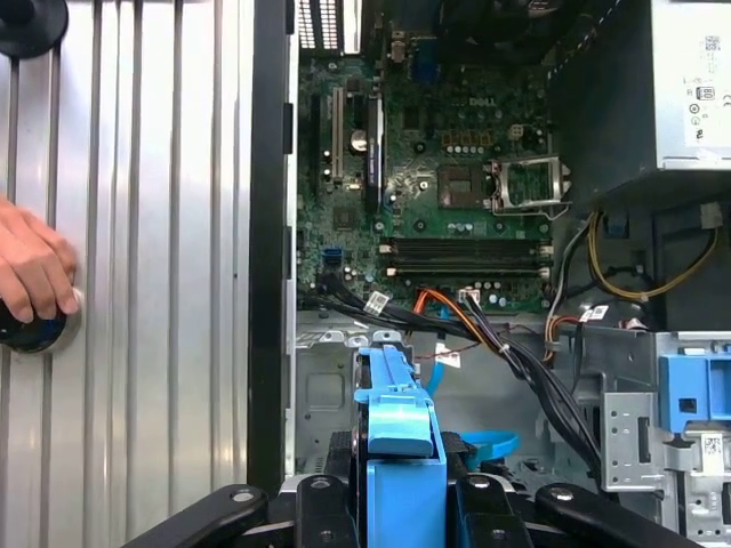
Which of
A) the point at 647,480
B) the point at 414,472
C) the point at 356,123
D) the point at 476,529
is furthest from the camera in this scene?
the point at 356,123

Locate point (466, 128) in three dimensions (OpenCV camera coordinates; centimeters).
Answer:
(9.9, -14.4, 43.2)

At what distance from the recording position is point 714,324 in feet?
1.166

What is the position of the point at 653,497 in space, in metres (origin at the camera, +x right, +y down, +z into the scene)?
(0.182, 0.136, 0.280)

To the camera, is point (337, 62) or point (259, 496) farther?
point (337, 62)

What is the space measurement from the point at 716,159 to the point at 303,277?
1.052 ft

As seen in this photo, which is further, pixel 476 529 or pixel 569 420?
pixel 569 420

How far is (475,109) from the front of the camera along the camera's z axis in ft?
1.420

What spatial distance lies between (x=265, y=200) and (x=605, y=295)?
320mm

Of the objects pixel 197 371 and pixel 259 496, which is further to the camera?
pixel 197 371

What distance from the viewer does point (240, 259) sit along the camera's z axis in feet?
1.446

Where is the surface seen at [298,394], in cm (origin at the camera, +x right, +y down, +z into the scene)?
(-6.0, 10.9, 42.7)

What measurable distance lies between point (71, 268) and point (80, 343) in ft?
0.235

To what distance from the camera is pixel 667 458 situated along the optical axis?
27.5 centimetres

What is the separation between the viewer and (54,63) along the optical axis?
1.468 ft

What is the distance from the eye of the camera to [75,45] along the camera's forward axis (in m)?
0.449

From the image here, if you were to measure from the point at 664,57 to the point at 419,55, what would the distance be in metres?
0.200

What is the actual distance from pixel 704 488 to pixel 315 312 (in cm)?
31.2

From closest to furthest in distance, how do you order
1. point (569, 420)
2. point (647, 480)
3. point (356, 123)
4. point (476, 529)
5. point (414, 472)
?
point (476, 529)
point (414, 472)
point (647, 480)
point (569, 420)
point (356, 123)

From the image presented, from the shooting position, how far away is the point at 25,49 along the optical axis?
0.443m

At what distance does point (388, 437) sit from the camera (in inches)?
4.78

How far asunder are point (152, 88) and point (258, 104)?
0.812 ft

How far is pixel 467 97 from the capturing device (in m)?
0.433
